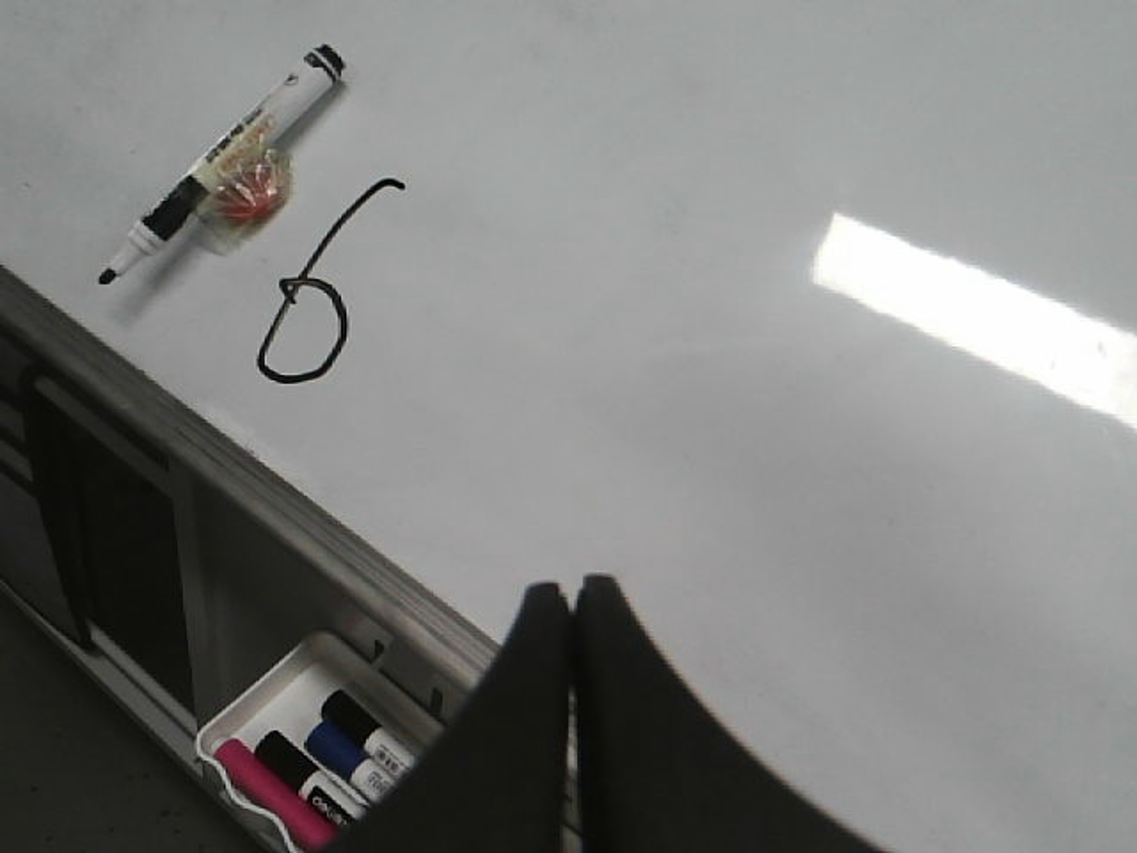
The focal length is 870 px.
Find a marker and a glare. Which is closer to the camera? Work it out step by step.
Marker: pixel (317, 71), depth ≈ 38.9 cm
Glare: pixel (956, 302), depth ≈ 31.3 cm
Compare the depths: 31.3 < 38.9
Answer: glare
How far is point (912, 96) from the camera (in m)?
0.336
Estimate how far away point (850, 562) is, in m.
0.303
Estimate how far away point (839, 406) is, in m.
0.315
